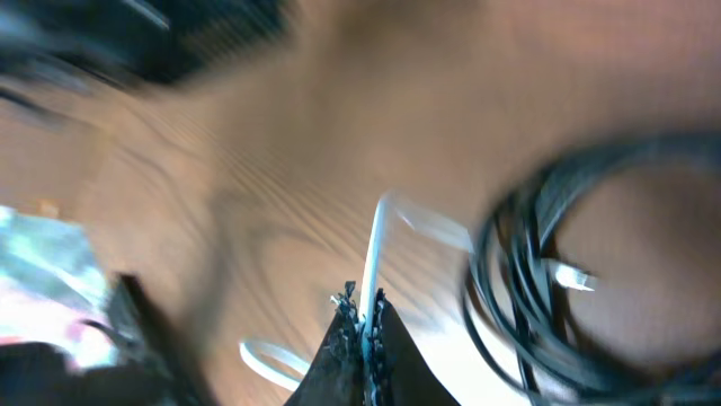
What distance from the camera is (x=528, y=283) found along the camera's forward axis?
7.80 inches

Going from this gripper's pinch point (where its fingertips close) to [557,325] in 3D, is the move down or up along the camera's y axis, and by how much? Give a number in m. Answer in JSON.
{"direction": "down", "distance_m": 0.029}

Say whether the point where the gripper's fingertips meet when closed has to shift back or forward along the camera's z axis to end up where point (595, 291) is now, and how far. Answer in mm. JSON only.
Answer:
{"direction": "forward", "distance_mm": 85}

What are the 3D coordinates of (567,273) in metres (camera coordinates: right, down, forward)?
(0.109, 0.037, 0.189)

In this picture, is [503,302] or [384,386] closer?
[384,386]

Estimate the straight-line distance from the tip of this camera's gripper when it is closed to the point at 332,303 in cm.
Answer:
19.5

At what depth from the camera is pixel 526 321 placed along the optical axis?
0.640 ft

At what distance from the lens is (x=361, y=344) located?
0.247 feet

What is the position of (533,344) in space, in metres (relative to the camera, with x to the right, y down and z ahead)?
(0.093, 0.075, 0.191)

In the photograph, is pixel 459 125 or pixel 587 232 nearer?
pixel 587 232

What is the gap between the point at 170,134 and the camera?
0.537 meters

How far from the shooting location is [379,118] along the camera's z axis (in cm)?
29.1

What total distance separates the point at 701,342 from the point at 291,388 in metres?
0.259

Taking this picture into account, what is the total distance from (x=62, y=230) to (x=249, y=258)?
63.3 centimetres

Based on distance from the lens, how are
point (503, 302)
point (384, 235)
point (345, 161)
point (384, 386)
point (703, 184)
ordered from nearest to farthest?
point (384, 386) → point (703, 184) → point (503, 302) → point (384, 235) → point (345, 161)

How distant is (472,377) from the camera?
0.682 feet

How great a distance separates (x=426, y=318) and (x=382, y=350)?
17.2 cm

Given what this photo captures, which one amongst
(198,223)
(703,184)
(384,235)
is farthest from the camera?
(198,223)

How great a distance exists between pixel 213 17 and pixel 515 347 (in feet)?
0.741

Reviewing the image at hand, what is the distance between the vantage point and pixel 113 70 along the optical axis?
157mm

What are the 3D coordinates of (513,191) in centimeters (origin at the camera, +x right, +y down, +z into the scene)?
(9.2, -0.6, 21.4)

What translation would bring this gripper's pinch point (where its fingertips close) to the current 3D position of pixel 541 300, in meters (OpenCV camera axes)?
(0.098, 0.018, 0.099)

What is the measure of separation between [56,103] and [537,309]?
846mm

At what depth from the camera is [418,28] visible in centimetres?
28.4

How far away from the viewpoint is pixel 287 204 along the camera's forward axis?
33.9cm

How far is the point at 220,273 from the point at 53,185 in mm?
583

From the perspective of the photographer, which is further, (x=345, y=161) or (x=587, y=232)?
(x=345, y=161)
